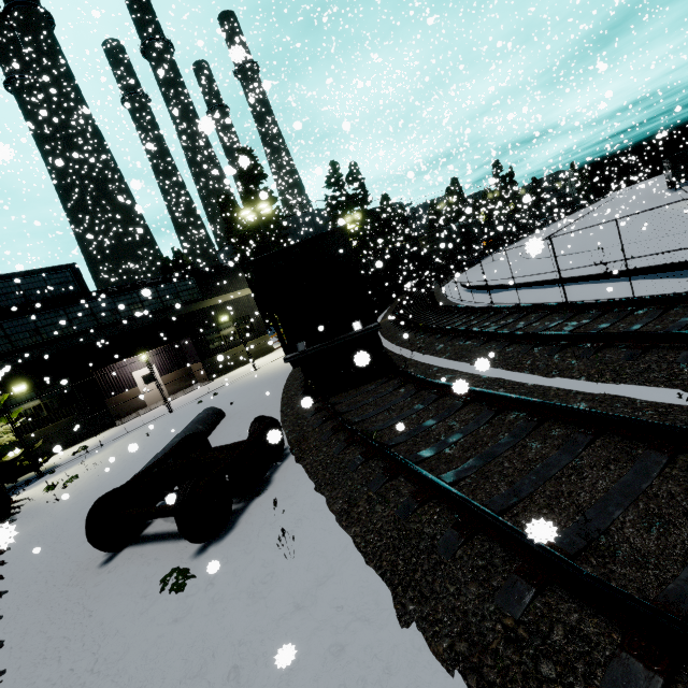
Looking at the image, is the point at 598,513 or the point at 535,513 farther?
the point at 535,513

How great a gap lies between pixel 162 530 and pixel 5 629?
2.07 m

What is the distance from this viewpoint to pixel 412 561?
11.4 feet

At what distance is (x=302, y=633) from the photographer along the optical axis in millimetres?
3201

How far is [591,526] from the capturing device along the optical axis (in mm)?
3061

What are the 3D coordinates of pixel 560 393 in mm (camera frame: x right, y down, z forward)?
(3510, 810, 5574)

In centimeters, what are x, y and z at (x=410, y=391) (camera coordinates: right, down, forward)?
(149, 108, 776)

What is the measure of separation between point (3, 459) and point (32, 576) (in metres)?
14.0

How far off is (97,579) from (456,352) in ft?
29.5

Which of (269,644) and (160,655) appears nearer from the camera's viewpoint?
(269,644)

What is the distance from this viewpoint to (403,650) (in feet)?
8.98

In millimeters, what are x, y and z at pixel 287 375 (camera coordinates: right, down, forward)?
(-2624, 1474, 15992)

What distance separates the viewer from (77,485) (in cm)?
1088

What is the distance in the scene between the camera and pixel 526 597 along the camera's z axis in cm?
265

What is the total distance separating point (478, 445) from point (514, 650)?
2685mm

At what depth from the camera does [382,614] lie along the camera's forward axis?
10.2 feet

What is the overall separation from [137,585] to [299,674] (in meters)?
3.28

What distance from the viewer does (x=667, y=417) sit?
411cm

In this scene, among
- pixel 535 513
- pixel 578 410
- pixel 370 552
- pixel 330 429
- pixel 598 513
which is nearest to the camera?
pixel 598 513

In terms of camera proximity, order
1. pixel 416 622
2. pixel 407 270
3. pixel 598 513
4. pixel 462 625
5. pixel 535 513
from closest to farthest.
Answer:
pixel 462 625 < pixel 416 622 < pixel 598 513 < pixel 535 513 < pixel 407 270

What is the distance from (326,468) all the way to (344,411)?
2186 mm

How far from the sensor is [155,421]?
16.8 metres

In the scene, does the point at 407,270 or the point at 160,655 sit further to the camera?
the point at 407,270
